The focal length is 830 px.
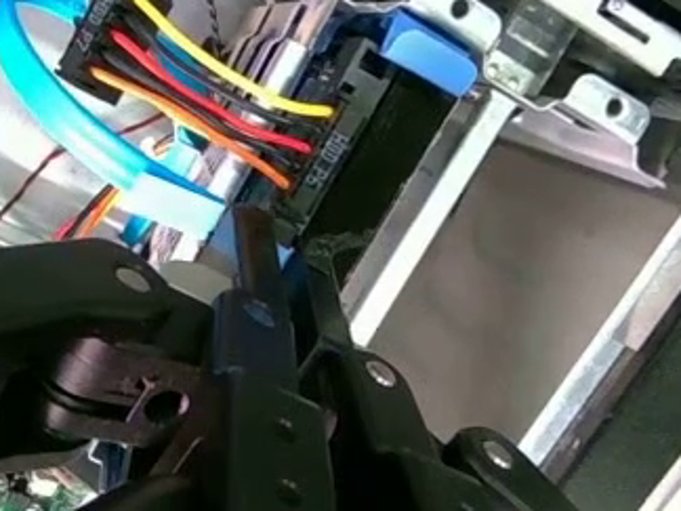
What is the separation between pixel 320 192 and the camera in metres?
0.156

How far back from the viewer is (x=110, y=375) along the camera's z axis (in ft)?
0.340

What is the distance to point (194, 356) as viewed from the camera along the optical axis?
113 mm

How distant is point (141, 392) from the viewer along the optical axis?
10.8 cm

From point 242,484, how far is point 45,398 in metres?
0.037

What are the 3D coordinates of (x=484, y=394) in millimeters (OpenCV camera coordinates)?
(39, 39, 239)

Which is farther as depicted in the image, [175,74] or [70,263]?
[175,74]

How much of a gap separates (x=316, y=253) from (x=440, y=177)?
3.0cm

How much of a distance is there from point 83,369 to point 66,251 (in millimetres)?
17

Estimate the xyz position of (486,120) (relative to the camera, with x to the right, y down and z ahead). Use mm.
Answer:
(27, -25, 168)

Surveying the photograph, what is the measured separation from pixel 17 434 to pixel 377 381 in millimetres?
53

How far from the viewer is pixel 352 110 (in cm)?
15.3

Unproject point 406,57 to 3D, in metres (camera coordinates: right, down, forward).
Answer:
(0.011, -0.035, 0.154)

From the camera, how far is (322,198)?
6.14 inches

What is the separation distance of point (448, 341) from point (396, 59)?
13.8 cm

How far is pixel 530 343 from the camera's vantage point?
230 millimetres

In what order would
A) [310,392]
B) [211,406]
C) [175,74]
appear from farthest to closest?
[175,74] > [310,392] > [211,406]

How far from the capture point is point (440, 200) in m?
0.170

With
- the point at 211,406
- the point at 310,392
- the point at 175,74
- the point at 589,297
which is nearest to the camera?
the point at 211,406

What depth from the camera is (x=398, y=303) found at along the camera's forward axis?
12.69 inches

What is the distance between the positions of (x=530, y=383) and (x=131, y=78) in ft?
0.420

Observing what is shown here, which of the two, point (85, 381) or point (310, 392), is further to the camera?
point (310, 392)

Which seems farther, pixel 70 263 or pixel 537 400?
pixel 537 400
